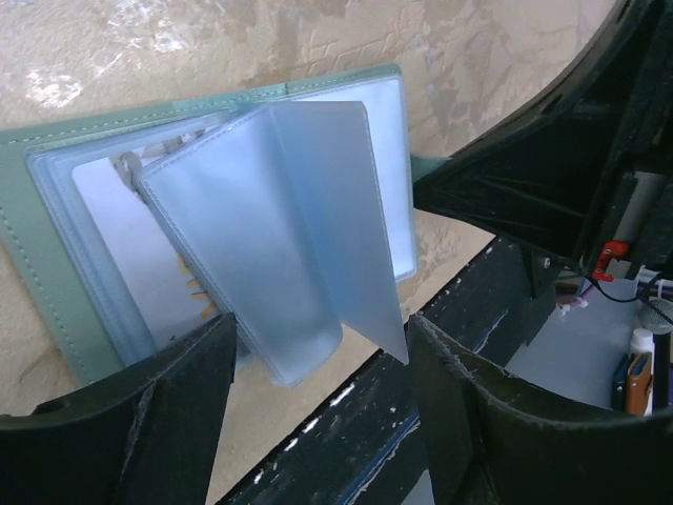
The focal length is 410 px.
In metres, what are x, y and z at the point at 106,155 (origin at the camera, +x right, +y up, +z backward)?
(-0.074, 0.032, -0.128)

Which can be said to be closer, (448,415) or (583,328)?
(448,415)

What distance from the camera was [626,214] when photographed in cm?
14.2

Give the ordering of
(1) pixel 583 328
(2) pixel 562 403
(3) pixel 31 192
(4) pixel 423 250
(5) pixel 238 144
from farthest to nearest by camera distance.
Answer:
1. (1) pixel 583 328
2. (4) pixel 423 250
3. (5) pixel 238 144
4. (3) pixel 31 192
5. (2) pixel 562 403

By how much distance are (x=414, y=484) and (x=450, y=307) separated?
124 millimetres

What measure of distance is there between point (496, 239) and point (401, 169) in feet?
0.482

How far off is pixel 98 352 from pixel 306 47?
141mm

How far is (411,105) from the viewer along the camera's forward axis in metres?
0.222

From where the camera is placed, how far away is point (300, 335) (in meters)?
0.179

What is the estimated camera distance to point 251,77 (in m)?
0.157

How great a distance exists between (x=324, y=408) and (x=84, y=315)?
12.6 cm

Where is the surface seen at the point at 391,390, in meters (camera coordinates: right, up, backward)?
(0.029, -0.082, -0.248)

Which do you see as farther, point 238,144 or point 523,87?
point 523,87

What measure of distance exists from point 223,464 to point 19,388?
8.8 cm

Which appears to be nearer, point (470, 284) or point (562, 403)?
point (562, 403)

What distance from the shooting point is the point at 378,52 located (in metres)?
0.198

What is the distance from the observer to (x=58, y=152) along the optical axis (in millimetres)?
119

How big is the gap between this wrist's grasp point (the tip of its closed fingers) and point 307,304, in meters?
0.031

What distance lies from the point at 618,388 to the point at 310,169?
2.213 feet

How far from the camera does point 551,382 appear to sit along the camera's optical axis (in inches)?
17.14

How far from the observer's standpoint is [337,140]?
13.4 centimetres

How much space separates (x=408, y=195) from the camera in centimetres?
20.4

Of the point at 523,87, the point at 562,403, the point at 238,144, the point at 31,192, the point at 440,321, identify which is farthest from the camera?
the point at 523,87

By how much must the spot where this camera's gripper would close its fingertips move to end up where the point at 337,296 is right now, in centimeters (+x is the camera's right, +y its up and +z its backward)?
(0.5, 0.7, -3.1)

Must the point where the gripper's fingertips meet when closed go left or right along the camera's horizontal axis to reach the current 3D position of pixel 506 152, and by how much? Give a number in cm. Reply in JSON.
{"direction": "right", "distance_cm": 7.4}

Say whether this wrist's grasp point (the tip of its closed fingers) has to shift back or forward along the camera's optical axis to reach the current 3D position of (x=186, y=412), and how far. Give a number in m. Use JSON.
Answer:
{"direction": "back", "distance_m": 0.049}

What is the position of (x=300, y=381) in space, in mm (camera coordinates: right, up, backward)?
(-21, -61, -201)
